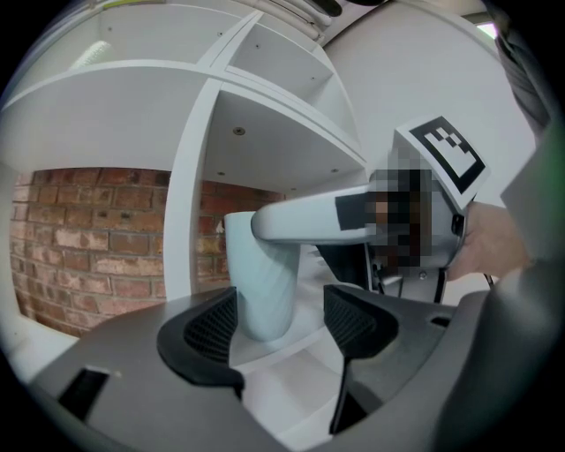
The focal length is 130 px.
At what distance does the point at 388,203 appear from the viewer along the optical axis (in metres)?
0.060

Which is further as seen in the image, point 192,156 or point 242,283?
point 242,283

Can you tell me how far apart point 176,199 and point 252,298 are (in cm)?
9.2

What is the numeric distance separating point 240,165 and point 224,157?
3.4cm

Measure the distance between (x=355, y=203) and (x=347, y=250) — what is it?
0.085 meters

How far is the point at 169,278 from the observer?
0.062m

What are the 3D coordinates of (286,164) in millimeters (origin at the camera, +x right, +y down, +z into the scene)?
(7, -106, 222)

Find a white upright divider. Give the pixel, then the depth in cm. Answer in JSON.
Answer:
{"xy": [191, 194], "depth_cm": 7.2}

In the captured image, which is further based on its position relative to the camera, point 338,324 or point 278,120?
point 278,120

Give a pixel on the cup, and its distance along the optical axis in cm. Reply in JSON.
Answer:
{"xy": [262, 283], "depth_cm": 9.9}

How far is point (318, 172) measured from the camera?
25.0 cm

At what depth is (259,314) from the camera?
10.2 centimetres

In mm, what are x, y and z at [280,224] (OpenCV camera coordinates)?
(-1, 0, 80)

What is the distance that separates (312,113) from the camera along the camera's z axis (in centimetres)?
14.2

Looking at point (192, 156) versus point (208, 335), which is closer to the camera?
point (208, 335)

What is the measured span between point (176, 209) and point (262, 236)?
5.6 cm

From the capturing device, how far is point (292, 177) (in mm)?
275

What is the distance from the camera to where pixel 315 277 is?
320mm

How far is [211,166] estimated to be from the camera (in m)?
0.212
